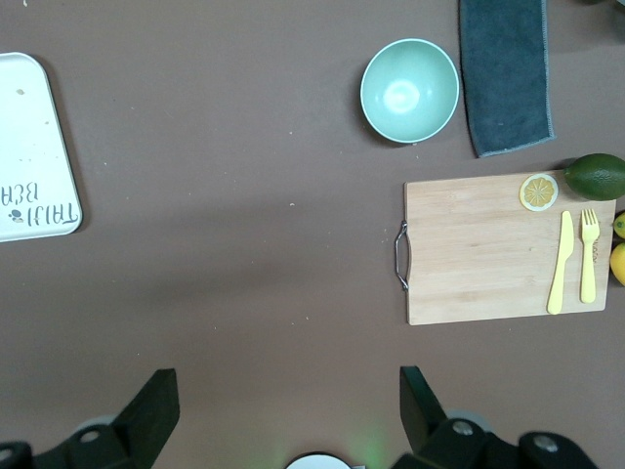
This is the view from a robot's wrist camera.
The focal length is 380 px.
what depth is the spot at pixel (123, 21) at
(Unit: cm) about 53.2 cm
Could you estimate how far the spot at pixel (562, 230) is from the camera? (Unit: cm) about 59.5 cm
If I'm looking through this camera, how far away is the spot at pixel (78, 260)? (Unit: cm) about 60.9 cm
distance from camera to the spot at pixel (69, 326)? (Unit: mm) about 635 mm
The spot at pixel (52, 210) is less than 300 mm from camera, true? no
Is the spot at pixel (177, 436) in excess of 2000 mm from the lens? no
